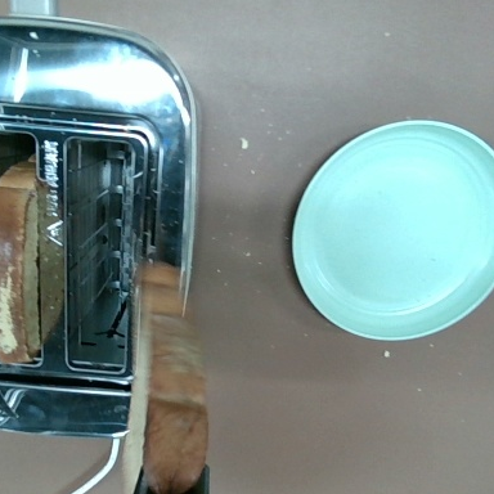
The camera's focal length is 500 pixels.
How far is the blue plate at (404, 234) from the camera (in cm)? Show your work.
Physical size: about 19.7 cm
Edge pixels: (405, 122), (405, 338)
Apparent size = 338 - 122 = 216 px
Depth = focal length * physical size / apparent size = 500 * 19.7 / 216 = 45.6 cm
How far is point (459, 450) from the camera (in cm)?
55.0
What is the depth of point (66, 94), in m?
0.253
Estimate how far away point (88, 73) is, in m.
0.250
